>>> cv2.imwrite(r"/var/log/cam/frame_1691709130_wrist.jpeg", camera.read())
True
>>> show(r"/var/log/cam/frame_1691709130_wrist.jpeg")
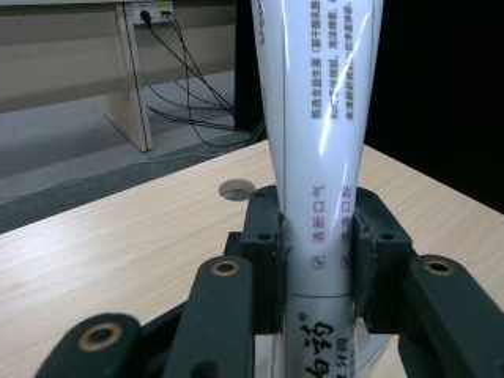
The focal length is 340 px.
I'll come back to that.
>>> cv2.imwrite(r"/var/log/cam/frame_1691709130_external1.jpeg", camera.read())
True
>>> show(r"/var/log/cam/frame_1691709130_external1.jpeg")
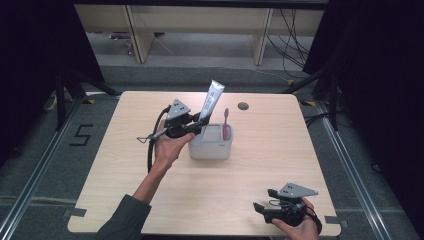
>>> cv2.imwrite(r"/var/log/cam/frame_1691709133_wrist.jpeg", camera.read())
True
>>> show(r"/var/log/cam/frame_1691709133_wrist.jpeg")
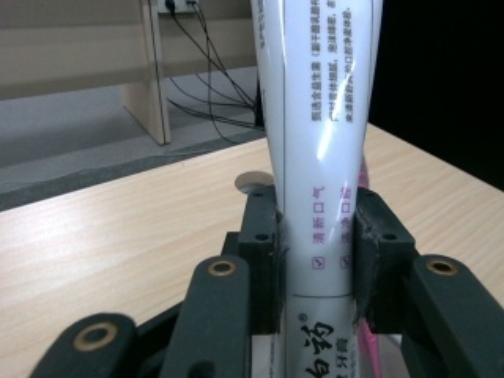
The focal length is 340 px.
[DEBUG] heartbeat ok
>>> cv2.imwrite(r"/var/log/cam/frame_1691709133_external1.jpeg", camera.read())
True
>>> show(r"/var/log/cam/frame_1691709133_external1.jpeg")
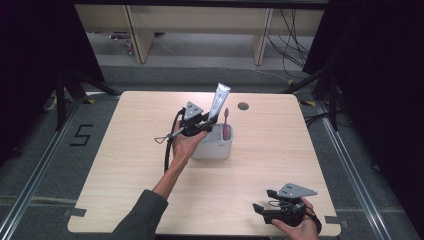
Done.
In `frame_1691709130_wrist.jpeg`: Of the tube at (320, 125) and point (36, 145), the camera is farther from point (36, 145).
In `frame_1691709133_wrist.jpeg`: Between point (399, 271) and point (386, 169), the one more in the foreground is point (399, 271).
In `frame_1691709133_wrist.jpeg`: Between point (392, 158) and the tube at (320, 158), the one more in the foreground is the tube at (320, 158).
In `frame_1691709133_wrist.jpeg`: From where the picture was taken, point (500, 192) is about 399 millimetres away.
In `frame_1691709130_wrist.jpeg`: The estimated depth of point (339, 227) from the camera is 76 millimetres.
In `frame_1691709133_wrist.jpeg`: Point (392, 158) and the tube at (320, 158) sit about 419 millimetres from each other.
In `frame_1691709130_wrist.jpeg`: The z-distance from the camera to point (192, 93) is 2120 millimetres.
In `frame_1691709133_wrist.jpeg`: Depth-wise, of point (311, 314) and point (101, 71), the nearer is point (311, 314).
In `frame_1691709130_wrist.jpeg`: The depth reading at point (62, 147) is 1748 millimetres.
